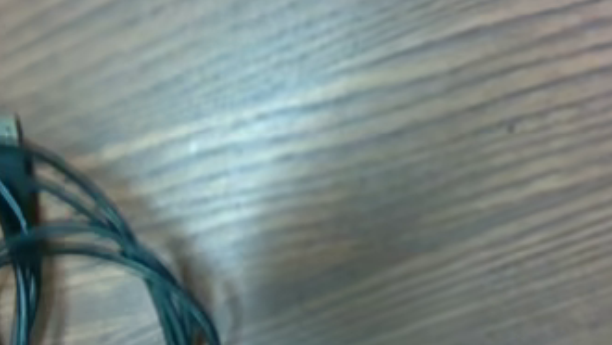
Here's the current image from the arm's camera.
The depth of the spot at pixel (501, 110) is 9.6 in.
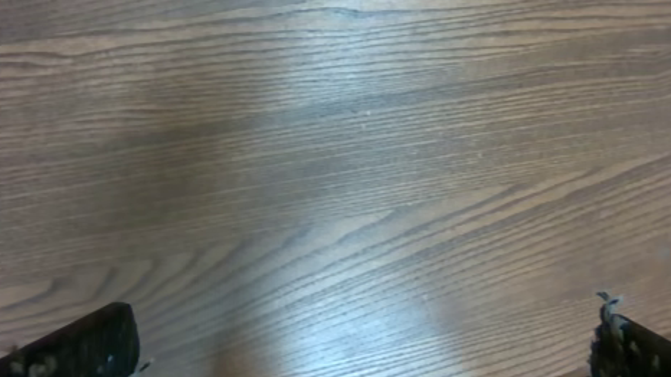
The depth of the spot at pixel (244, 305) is 14.8 in.
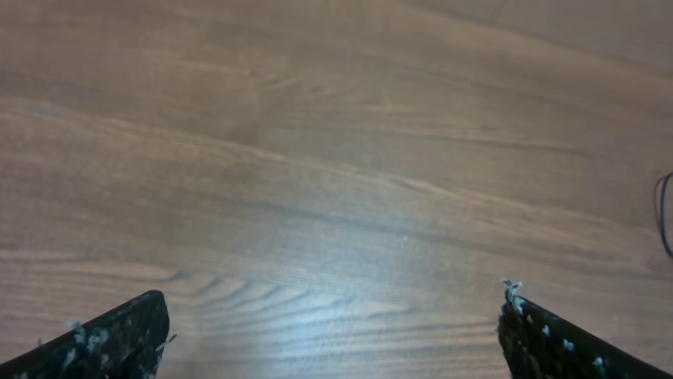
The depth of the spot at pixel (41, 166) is 14.4 in.
